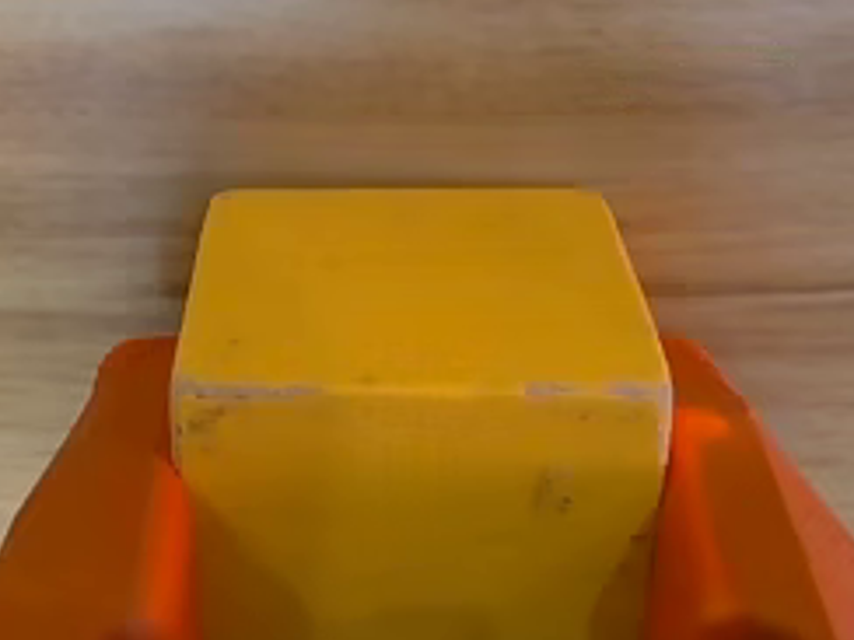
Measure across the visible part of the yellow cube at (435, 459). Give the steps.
Real size ~ 4.0 cm
Opposite edges: (176, 459), (663, 459)
Size in the image = 663 - 176 = 487 px
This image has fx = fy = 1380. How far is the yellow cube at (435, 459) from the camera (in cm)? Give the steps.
Depth = focal length * real size / size in the image = 1380 * 4.0 / 487 = 11.3 cm
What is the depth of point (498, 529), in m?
0.116
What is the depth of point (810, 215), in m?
0.141
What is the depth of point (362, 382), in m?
0.112
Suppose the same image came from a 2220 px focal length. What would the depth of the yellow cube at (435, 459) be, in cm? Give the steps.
Depth = focal length * real size / size in the image = 2220 * 4.0 / 487 = 18.2 cm
